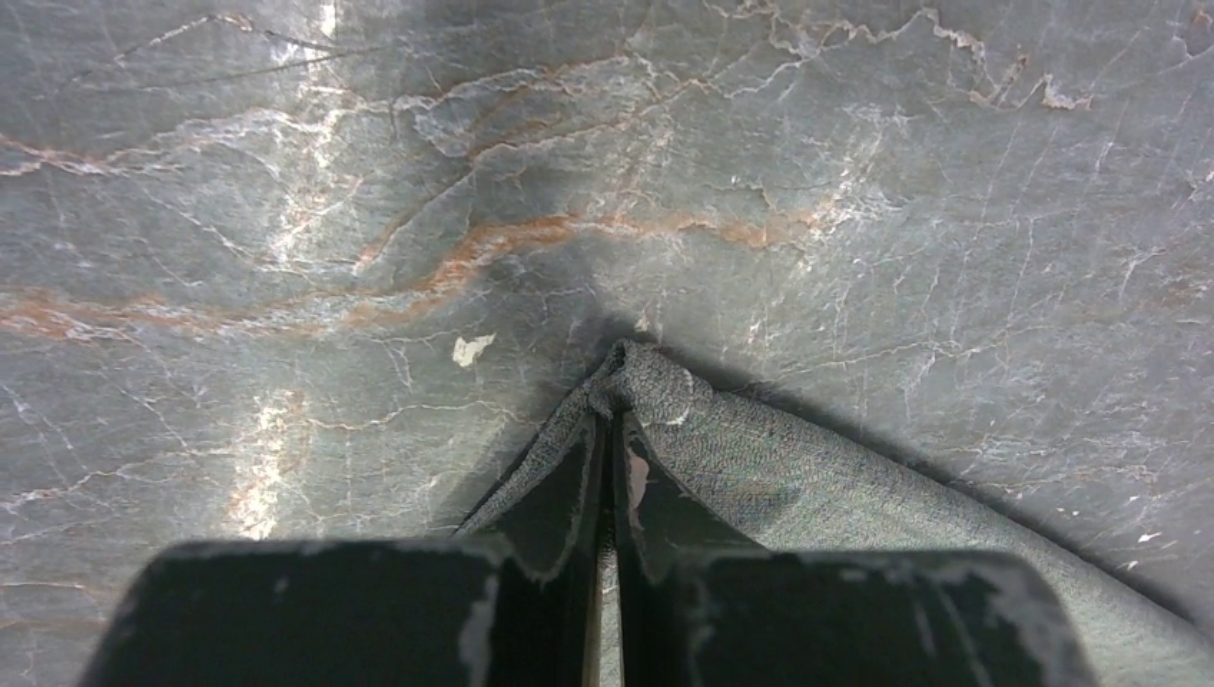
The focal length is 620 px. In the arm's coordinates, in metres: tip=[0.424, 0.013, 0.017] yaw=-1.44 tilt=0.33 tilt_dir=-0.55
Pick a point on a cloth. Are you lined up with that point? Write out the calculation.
Cloth: pixel (815, 494)
Spot straight below the gripper: (604, 408)
Gap right in the image ≈ 0.061 m
Gap up in the image ≈ -0.040 m
Image right, in the arm's axes = (cos(yaw), sin(yaw)) = (cos(-1.44), sin(-1.44)) = (0.130, -0.991)
Image up, in the arm's axes = (-sin(yaw), cos(yaw)) = (0.991, 0.130)
Move = gap right * image right + gap up * image up = 0.061 * (0.130, -0.991) + (-0.040) * (0.991, 0.130) = (-0.032, -0.066) m
Target = tip + move = (0.424, 0.013) + (-0.032, -0.066) = (0.392, -0.053) m
Length of the move = sqrt((-0.032)^2 + (-0.066)^2) = 0.073 m
Lined up (within 0.02 m)? 0.073 >= 0.02, so no
